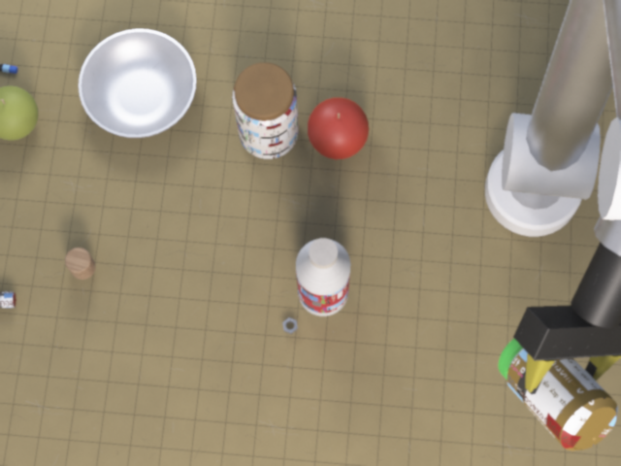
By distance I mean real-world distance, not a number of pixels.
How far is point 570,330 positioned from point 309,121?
0.496 m

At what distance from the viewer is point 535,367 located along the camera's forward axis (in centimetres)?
108.4

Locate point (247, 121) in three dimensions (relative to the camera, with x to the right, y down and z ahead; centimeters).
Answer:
(-7.0, -12.5, 137.3)

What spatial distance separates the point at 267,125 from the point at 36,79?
33.1 cm

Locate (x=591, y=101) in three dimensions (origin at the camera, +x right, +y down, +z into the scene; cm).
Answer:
(27.1, -12.7, 117.6)

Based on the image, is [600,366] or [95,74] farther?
[95,74]

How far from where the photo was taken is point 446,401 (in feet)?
4.559

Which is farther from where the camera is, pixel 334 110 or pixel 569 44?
pixel 334 110

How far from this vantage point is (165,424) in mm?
1385

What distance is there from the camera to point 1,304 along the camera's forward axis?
1413mm

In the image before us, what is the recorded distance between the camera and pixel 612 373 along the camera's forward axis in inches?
55.00

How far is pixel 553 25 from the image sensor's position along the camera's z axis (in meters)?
1.527

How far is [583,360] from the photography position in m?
1.402

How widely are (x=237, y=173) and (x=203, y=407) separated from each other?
0.285 metres

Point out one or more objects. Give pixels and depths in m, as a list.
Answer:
- bowl (137, 83): 1.505 m
- cylinder (80, 263): 1.406 m

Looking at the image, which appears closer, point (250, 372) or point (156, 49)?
point (250, 372)

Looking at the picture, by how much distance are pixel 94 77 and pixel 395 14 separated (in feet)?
1.255

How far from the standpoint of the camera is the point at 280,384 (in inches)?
55.00
